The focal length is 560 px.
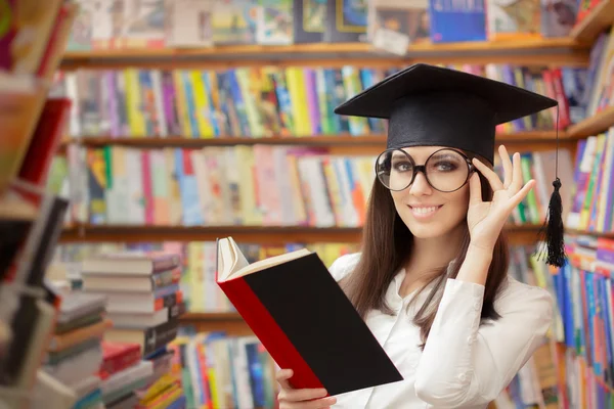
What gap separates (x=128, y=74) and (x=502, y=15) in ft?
5.80

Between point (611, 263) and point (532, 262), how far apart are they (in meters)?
0.62

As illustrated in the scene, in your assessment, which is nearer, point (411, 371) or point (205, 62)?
point (411, 371)

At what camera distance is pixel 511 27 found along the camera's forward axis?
2.56 metres

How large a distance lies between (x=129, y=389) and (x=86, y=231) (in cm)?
189

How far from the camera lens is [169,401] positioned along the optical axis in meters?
1.37

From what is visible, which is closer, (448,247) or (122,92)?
(448,247)

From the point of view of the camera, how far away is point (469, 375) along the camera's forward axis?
3.72 ft

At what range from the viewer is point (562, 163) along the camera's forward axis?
2.56 metres

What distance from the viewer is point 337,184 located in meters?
2.58

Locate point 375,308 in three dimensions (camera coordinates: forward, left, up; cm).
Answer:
(149, -18, -28)

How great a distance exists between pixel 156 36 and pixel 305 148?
35.5 inches

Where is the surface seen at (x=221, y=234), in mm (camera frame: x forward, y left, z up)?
(2811, 430, -152)

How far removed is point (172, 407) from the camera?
4.49ft

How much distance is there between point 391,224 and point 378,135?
42.8 inches

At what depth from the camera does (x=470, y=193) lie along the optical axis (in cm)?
129

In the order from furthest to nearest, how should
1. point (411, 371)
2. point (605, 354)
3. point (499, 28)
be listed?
point (499, 28), point (605, 354), point (411, 371)

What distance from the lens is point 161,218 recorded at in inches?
105

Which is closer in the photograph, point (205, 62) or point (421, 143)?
point (421, 143)

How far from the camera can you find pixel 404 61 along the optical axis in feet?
8.92

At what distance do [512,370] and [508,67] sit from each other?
1722mm

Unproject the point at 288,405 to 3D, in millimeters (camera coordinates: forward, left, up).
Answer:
(1120, 38, -403)

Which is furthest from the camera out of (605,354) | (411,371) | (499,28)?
(499,28)
